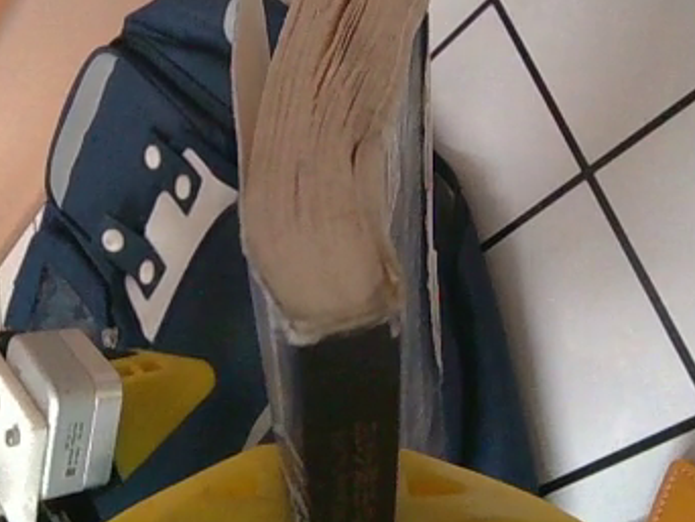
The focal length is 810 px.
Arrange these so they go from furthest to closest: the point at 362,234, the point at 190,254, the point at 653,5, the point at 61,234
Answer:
1. the point at 61,234
2. the point at 190,254
3. the point at 653,5
4. the point at 362,234

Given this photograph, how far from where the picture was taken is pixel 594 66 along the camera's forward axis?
0.323 meters

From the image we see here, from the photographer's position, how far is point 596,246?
12.41 inches

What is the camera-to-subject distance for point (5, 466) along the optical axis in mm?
259

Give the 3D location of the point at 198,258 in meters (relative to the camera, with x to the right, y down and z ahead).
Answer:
(-0.081, -0.002, 0.432)

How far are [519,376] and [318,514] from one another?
283 mm

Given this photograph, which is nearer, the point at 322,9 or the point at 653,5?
the point at 322,9

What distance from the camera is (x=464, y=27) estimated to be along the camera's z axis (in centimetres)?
37.5

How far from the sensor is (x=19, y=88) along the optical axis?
65.3 centimetres

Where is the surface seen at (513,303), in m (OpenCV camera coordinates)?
(0.069, 0.017, 0.342)

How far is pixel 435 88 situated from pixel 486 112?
0.118ft

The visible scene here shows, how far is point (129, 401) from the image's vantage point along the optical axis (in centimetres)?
34.5

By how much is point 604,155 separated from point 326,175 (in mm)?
275

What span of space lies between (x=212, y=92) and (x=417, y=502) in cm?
39.7

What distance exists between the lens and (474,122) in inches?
14.39

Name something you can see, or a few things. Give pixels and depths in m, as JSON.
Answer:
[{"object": "worn dark-blue book", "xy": [340, 92], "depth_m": 0.065}]

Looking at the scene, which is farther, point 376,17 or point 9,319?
point 9,319

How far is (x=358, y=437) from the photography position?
0.204 feet
